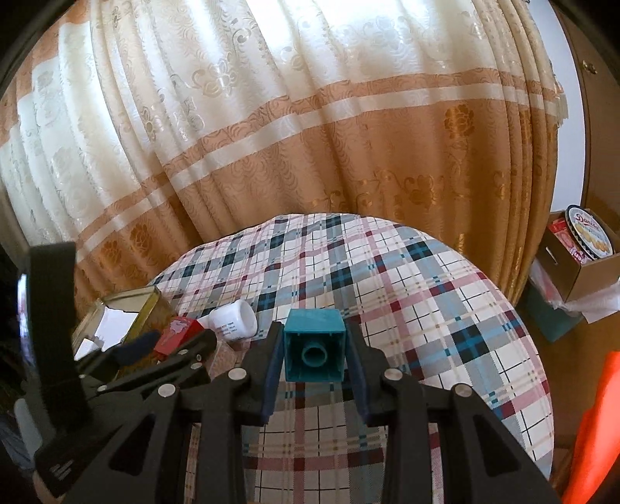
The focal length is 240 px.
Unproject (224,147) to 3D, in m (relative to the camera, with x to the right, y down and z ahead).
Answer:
(-0.151, -0.206, 0.352)

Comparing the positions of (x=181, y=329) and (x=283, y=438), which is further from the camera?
(x=181, y=329)

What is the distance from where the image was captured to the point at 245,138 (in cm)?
35.1

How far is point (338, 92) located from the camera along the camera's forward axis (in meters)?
0.305

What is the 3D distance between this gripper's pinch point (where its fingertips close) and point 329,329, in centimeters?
1.9

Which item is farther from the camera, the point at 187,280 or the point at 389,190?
the point at 389,190

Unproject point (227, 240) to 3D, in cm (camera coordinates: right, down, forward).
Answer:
(-14.5, -4.6, 38.6)

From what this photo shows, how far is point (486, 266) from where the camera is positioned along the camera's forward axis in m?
0.516

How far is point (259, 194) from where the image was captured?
406 mm

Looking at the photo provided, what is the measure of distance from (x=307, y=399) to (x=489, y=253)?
0.583 m

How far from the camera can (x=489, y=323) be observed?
0.132m

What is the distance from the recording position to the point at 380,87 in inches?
13.52

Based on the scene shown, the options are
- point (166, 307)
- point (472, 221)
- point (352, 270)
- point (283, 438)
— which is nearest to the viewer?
point (283, 438)

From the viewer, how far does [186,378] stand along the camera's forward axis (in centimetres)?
10.0

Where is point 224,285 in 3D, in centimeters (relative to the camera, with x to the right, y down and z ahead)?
(-11.6, 2.4, 30.1)

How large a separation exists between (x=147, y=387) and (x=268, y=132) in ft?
1.192

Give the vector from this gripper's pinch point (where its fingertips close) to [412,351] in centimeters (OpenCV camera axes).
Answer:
(6.8, 2.2, 1.8)

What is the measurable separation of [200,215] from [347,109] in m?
0.347

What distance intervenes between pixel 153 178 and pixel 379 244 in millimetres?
454

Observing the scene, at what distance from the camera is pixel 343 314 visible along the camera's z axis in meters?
0.199

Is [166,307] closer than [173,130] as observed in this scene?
Yes

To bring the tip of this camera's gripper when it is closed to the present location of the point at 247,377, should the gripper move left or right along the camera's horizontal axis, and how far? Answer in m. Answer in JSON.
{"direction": "left", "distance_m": 0.024}

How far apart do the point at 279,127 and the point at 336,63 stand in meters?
0.149

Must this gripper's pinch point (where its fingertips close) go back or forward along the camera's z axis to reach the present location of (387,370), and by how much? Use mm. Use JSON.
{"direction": "back", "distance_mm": 50}

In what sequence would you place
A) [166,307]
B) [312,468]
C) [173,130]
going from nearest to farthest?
[312,468]
[166,307]
[173,130]

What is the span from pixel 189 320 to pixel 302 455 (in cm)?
13.2

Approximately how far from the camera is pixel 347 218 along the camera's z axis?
312mm
